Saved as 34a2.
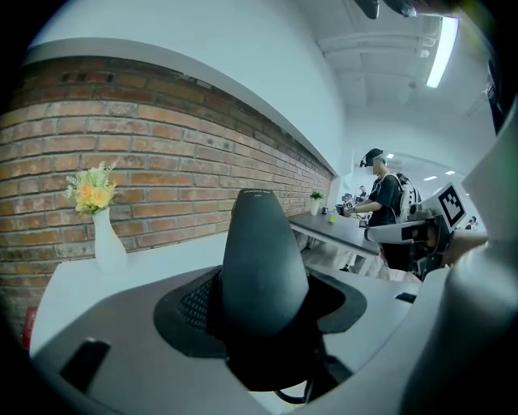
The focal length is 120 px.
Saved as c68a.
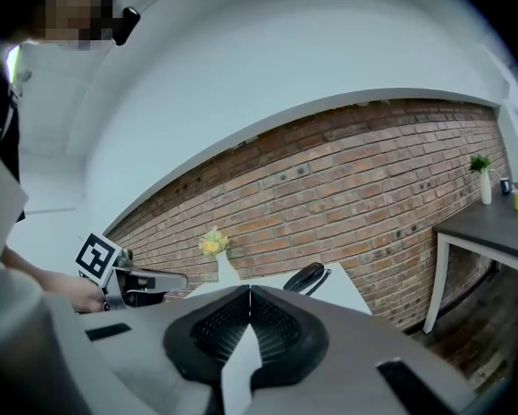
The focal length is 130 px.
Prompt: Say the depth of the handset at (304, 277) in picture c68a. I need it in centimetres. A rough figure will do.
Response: 43 centimeters

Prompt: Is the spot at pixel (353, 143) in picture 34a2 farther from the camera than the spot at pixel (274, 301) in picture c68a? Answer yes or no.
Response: yes

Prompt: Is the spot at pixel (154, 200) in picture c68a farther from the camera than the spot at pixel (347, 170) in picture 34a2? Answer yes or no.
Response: no

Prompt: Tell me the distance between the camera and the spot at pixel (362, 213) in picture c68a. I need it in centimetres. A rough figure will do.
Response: 51 centimeters

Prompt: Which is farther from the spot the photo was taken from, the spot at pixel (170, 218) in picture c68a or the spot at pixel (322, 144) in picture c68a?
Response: the spot at pixel (170, 218) in picture c68a

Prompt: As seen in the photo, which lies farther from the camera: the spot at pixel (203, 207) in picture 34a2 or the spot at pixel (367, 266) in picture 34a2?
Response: the spot at pixel (367, 266) in picture 34a2

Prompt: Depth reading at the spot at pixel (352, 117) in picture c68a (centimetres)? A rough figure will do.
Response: 50 centimeters

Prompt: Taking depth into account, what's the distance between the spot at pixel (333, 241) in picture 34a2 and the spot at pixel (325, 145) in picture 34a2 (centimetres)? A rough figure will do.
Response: 101 centimeters

